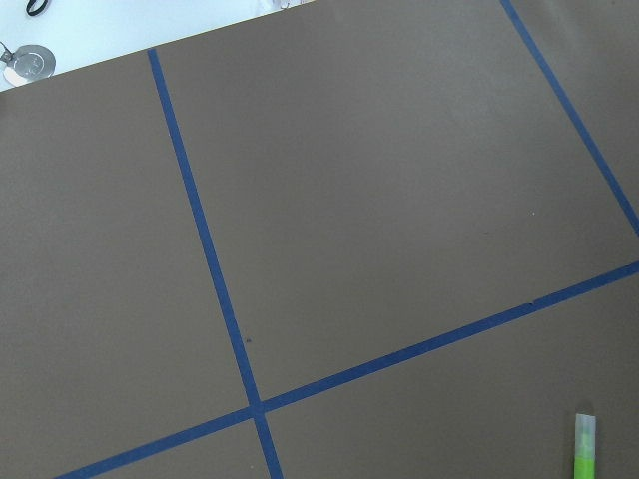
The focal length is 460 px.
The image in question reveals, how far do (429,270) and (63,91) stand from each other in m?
0.43

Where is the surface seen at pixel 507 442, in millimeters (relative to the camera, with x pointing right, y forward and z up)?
(163, 401, -175)

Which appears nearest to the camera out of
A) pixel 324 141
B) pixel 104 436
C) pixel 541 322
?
pixel 104 436

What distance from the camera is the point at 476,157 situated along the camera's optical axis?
0.48 metres

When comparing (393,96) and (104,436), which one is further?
(393,96)

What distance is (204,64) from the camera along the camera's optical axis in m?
0.51

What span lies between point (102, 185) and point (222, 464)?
0.29 metres

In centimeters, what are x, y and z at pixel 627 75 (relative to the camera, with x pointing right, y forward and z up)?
(33.9, 50.7, 18.3)

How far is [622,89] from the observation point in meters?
0.50

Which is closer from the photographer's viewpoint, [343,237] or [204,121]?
[343,237]

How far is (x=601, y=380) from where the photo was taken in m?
0.42

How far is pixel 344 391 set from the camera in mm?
414

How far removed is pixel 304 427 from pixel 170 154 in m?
0.30

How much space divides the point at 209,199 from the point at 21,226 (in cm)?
18.7

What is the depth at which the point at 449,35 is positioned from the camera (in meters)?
0.52

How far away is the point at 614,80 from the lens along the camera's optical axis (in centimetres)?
50.5

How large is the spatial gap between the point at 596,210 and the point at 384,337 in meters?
0.25

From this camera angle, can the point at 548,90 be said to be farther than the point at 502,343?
Yes

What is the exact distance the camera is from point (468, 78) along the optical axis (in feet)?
1.66

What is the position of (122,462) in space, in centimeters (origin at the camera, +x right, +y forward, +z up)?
(-17.0, 39.8, -19.1)

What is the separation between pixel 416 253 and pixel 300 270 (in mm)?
114

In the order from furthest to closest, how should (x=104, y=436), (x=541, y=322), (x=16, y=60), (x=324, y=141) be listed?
(x=16, y=60)
(x=324, y=141)
(x=541, y=322)
(x=104, y=436)

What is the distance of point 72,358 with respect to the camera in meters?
0.42
